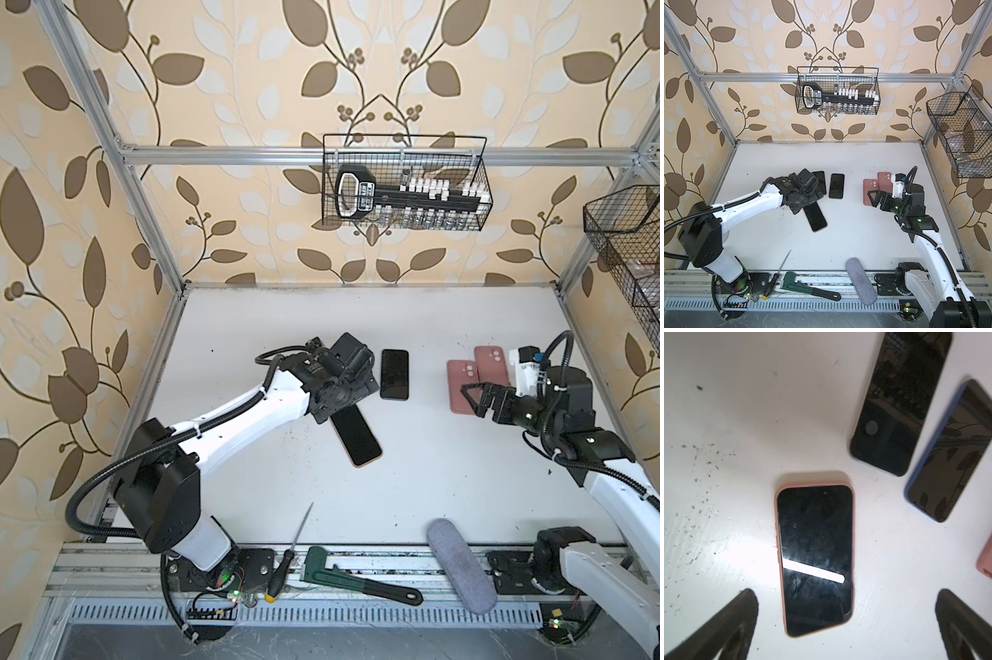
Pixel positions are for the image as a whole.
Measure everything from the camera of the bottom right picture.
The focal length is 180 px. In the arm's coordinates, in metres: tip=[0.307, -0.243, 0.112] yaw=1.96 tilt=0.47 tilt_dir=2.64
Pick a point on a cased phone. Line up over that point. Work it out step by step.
Cased phone: pixel (815, 556)
Spot straight below the gripper: (811, 536)
Error right in the picture ~ 0.004 m
Error up in the picture ~ -0.020 m
Picture right, in the arm's axes = (cos(yaw), sin(yaw)) = (cos(1.96), sin(1.96)) = (-0.379, 0.925)
Picture up, in the arm's axes = (-sin(yaw), cos(yaw)) = (-0.925, -0.379)
Move = error right * picture right + error up * picture up = 0.004 * (-0.379, 0.925) + (-0.020) * (-0.925, -0.379) = (0.017, 0.011) m
New position = tip + move = (0.307, -0.243) + (0.017, 0.011) = (0.324, -0.232) m
Length of the move = sqrt(0.017**2 + 0.011**2) = 0.02025 m
Lined up before moving (within 0.02 m)? 0.02025 >= 0.02, so no
